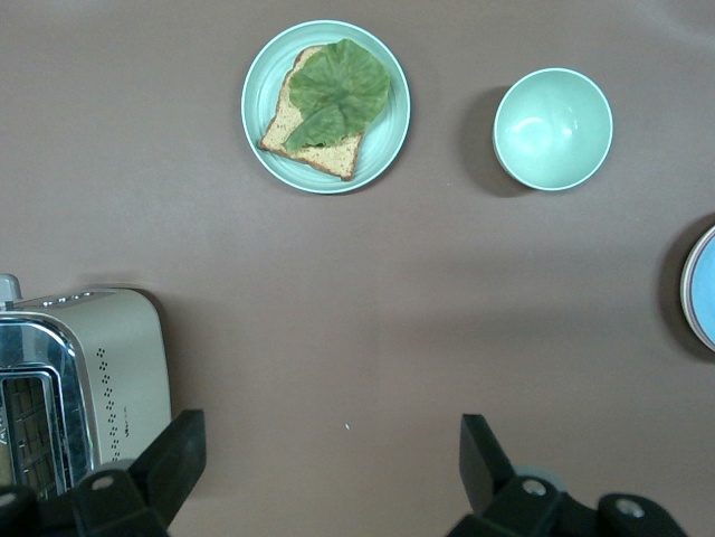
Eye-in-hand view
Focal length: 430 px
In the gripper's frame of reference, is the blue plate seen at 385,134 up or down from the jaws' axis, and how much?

Up 0.197 m

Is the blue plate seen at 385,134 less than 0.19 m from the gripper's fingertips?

No

